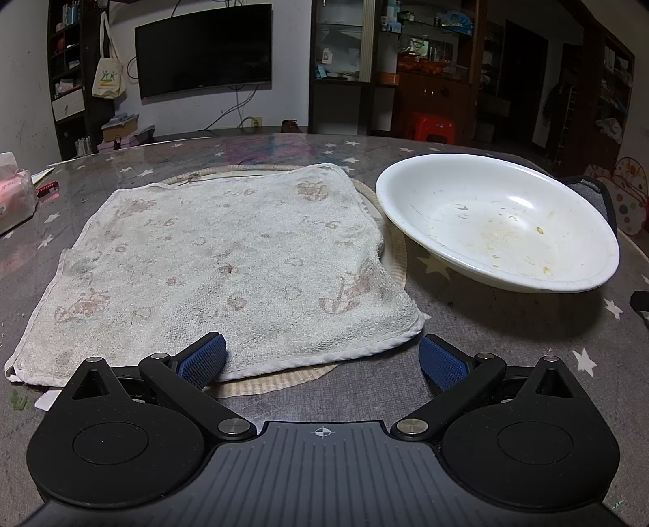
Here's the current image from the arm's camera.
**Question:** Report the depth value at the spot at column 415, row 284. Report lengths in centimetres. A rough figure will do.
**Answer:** It's about 20 cm away.

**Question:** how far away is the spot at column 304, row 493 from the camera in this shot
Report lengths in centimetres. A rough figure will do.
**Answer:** Around 4 cm.

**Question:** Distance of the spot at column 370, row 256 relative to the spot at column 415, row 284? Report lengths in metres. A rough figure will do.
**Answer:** Just about 0.04 m.

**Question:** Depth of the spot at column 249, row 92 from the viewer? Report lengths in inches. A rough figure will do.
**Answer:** The depth is 76 in.

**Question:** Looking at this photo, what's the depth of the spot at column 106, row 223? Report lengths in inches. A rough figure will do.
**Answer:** Somewhere near 10 in.

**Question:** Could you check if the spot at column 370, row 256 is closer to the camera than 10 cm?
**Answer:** no

